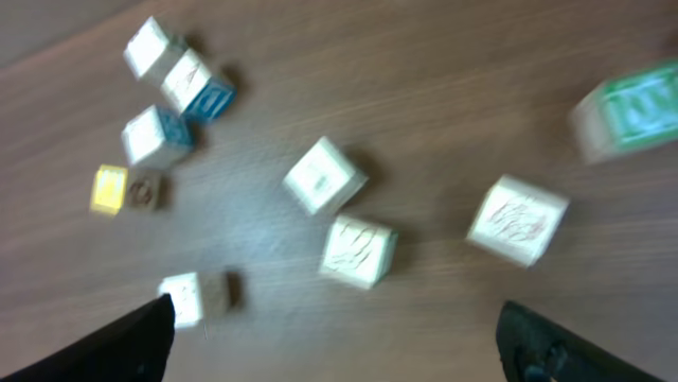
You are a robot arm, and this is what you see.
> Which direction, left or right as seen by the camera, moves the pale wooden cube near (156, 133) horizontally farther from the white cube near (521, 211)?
left
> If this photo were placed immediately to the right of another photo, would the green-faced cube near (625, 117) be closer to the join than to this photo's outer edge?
no
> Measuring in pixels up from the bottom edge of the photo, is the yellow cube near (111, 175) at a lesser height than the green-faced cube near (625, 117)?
yes
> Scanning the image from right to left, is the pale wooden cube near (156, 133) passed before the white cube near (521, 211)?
no
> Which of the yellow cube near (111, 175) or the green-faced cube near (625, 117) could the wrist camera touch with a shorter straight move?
the green-faced cube
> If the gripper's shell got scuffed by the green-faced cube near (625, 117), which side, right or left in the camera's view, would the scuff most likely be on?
right
